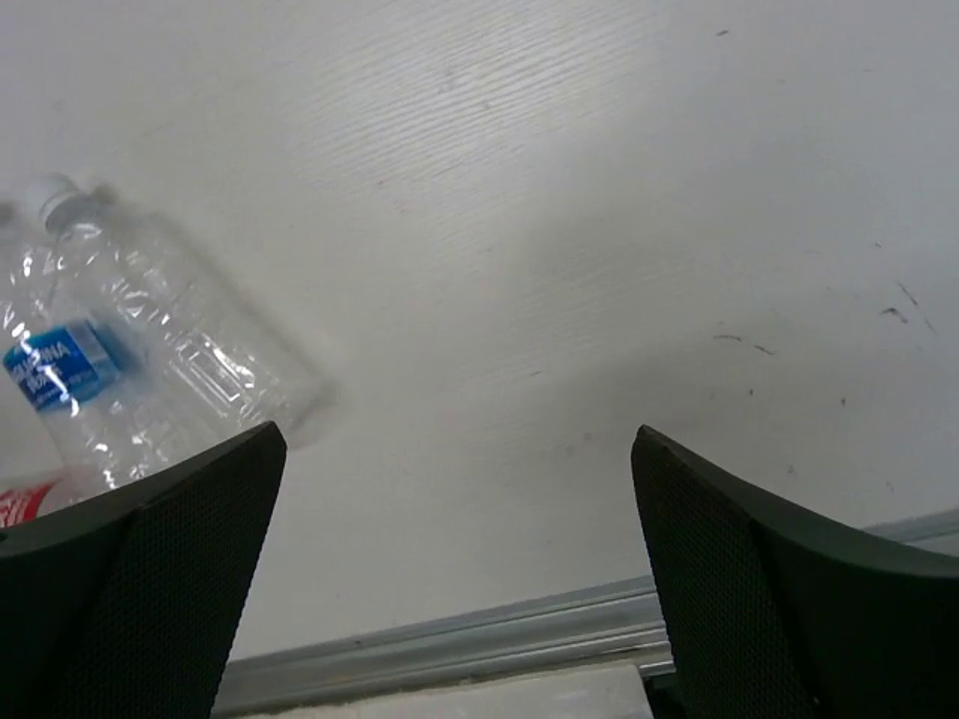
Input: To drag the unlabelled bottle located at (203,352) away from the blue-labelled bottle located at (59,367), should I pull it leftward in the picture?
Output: No
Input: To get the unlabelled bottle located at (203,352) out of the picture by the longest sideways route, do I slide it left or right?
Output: Right
